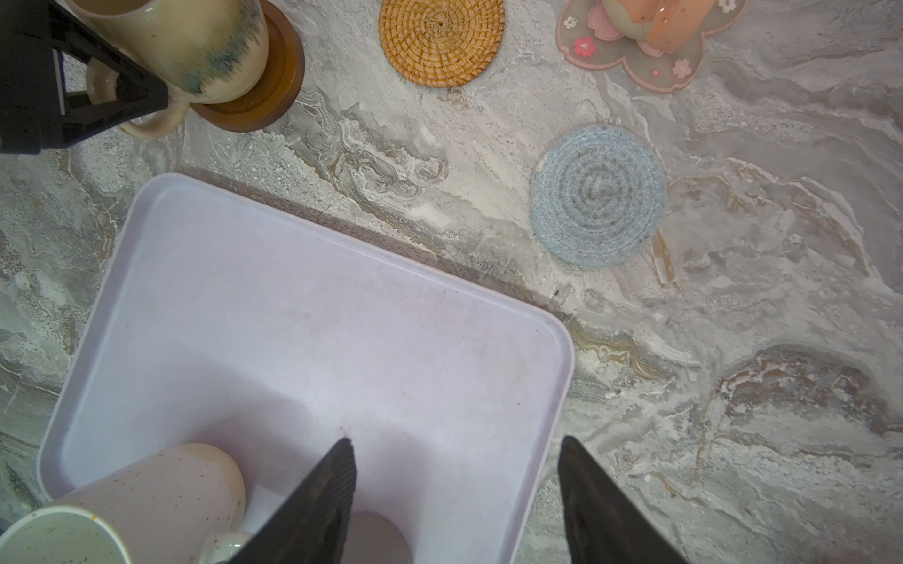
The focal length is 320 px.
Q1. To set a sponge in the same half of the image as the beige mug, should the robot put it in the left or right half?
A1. left

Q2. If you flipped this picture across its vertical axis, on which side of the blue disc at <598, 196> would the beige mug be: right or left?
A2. right

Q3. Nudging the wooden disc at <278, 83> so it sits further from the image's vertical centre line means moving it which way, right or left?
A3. left

